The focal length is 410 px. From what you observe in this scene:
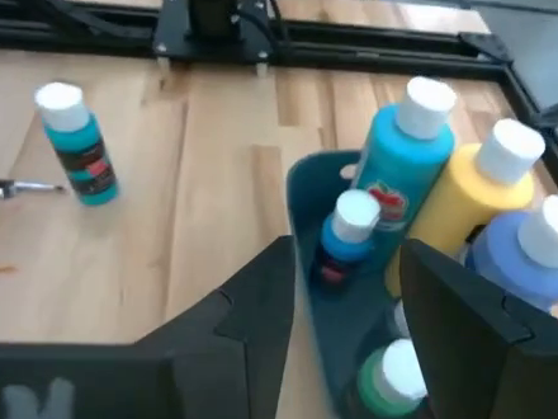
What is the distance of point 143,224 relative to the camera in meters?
0.345

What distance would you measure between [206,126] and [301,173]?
16.4cm

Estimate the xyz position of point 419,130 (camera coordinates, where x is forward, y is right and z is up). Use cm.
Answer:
(21.8, 7.7, 4.3)

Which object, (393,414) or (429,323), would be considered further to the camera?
(393,414)

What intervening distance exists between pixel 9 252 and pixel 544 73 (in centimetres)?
255.9

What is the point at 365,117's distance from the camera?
1.471 ft

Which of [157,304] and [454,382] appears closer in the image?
[454,382]

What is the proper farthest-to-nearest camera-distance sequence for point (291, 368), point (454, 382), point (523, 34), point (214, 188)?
1. point (523, 34)
2. point (214, 188)
3. point (291, 368)
4. point (454, 382)

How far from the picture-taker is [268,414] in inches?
3.09

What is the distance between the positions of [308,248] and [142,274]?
127mm

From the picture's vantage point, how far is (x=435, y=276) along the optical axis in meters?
0.077

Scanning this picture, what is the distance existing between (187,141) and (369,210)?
0.735ft

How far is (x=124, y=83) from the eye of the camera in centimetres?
44.6

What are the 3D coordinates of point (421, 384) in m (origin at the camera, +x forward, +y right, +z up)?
(0.185, 0.067, -0.081)

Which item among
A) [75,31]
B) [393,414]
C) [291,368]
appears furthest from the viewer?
[75,31]

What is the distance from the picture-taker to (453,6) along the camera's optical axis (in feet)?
8.038

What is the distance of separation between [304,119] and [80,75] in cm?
23.8

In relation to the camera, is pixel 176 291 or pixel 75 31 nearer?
pixel 176 291

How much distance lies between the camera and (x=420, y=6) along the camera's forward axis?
60.9 cm

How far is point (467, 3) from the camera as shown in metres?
2.510

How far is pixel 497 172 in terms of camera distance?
20.2 centimetres

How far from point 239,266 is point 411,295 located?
24.6 cm

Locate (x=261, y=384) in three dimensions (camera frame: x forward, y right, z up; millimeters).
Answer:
(73, -3, -31)
